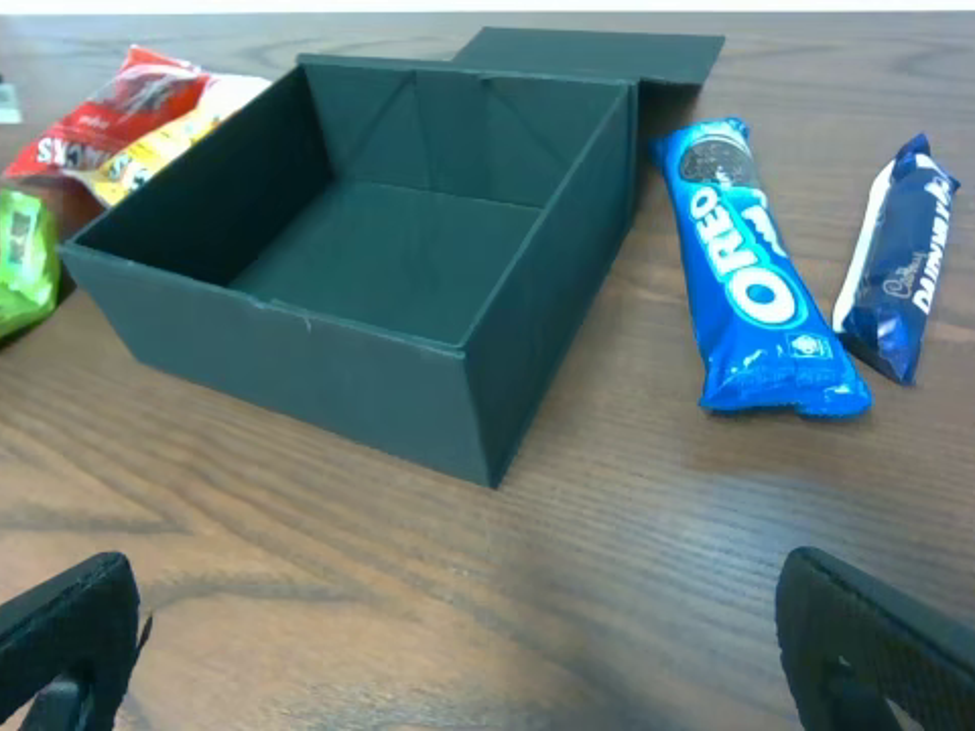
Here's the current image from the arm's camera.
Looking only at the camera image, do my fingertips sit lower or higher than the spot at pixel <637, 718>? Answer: higher
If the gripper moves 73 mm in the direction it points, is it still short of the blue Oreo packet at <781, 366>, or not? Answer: yes
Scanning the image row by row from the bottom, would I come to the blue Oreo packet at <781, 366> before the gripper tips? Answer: no
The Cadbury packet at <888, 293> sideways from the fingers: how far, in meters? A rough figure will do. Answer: right by 0.17 m
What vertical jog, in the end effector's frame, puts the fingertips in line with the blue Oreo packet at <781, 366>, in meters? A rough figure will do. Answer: down by 0.03 m
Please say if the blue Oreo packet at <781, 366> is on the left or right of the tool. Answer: right
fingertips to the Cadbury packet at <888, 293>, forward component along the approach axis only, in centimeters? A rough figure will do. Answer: 18 cm
